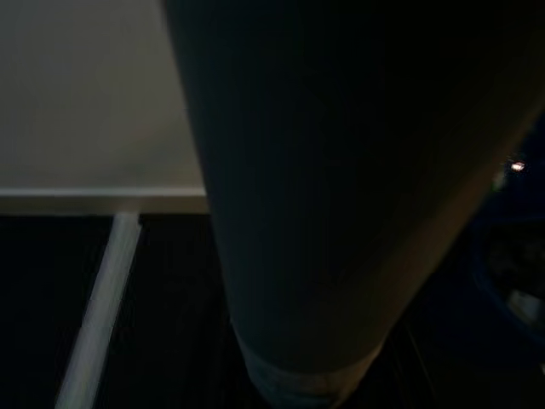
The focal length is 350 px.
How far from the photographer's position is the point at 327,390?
0.07 metres

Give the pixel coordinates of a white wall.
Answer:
(86, 95)

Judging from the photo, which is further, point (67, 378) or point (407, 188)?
point (67, 378)

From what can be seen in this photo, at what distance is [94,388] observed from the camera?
635mm

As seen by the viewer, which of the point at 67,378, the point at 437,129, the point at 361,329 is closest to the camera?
the point at 437,129

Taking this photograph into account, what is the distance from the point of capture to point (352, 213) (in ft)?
0.15

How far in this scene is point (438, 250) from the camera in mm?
54

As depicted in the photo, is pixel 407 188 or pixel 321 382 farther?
pixel 321 382

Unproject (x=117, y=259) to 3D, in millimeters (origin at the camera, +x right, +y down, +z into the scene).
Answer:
(-351, 123, 771)

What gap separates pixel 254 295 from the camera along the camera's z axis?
6.0 centimetres

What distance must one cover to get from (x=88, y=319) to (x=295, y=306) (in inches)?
30.87

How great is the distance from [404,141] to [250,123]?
0.02m

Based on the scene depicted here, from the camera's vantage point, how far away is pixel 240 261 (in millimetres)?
57

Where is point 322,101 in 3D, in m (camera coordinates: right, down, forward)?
(0.005, -0.012, 0.039)

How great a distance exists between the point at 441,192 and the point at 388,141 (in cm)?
1.1

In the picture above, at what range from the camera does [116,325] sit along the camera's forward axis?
695 millimetres

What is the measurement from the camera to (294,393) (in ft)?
0.23
